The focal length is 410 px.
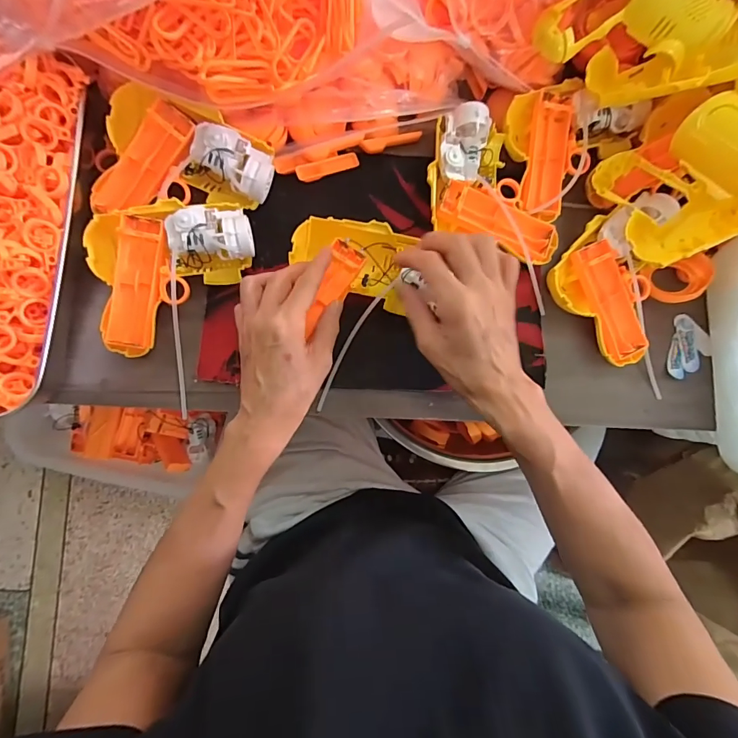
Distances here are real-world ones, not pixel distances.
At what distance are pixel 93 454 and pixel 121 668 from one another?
0.356 meters

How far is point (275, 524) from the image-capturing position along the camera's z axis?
45.8 cm

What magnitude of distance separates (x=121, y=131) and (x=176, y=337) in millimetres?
181

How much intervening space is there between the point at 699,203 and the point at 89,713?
22.15 inches

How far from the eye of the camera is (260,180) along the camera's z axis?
35.1cm

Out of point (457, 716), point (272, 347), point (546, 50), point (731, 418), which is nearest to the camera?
point (457, 716)

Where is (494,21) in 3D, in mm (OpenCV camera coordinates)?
(108, -300, 351)

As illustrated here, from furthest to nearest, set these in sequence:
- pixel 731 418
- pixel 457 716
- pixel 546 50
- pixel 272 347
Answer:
1. pixel 731 418
2. pixel 546 50
3. pixel 272 347
4. pixel 457 716

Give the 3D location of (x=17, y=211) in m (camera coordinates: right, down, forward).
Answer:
(-0.272, -0.122, 0.315)

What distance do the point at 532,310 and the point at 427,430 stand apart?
262mm

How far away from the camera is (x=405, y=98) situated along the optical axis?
0.381 meters

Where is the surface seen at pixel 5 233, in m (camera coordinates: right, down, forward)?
(-0.278, -0.104, 0.311)

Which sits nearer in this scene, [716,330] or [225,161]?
[225,161]

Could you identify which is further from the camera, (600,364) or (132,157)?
(600,364)

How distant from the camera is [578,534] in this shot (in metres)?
0.313

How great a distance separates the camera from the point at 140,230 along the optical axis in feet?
1.124

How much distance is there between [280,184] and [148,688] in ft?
1.312

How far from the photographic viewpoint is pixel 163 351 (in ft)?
1.190

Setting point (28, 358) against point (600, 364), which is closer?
point (28, 358)

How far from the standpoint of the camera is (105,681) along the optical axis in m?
0.253

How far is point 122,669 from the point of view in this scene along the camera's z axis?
260 millimetres

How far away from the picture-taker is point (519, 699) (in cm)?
19.9

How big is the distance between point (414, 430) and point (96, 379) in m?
0.398
